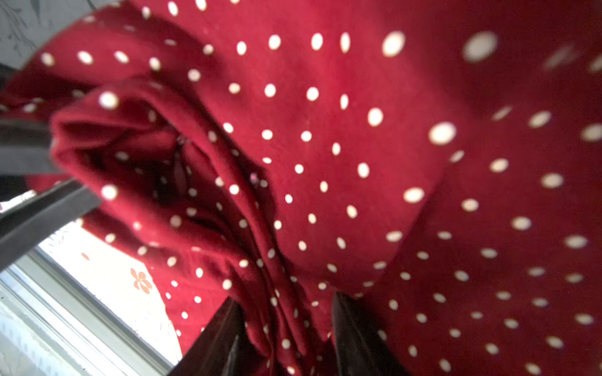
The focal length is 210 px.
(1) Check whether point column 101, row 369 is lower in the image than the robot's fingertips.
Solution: yes
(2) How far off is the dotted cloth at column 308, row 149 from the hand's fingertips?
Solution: 2.6 in
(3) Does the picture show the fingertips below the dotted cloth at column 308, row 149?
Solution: yes
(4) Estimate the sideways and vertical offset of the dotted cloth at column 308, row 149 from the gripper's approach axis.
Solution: 0.2 in to the right / 2.6 in up
